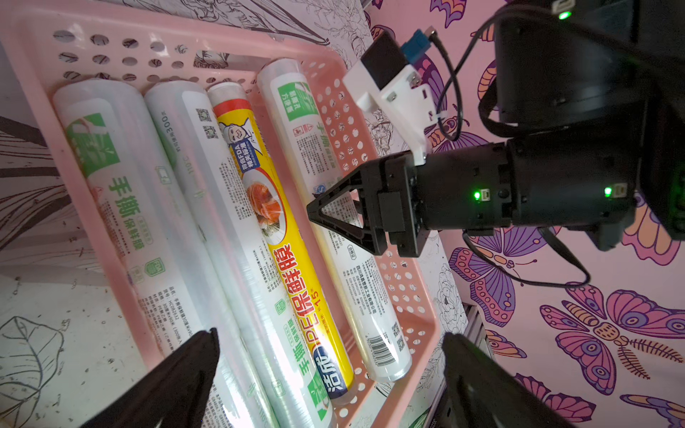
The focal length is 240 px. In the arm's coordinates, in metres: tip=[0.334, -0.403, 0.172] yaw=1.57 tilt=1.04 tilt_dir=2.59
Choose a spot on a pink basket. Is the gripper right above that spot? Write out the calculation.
Pink basket: pixel (70, 40)
Going straight down, the gripper lands at: (229, 328)
Error right in the picture ≈ -0.116 m
Error up in the picture ≈ 0.141 m
Picture right, in the arm's axes = (cos(yaw), sin(yaw)) = (cos(1.57), sin(1.57)) = (0.001, 1.000)
Picture up, in the arm's axes = (-sin(yaw), cos(yaw)) = (-1.000, 0.001)
Move = error right × picture right + error up × picture up = -0.116 × (0.001, 1.000) + 0.141 × (-1.000, 0.001) = (-0.141, -0.116) m
New position = tip + move = (0.334, -0.403) + (-0.141, -0.116) = (0.193, -0.519) m
Length of the move = √((-0.141)² + (-0.116)²) = 0.183 m
Lined up (within 0.02 m)? 0.183 ≥ 0.02, so no
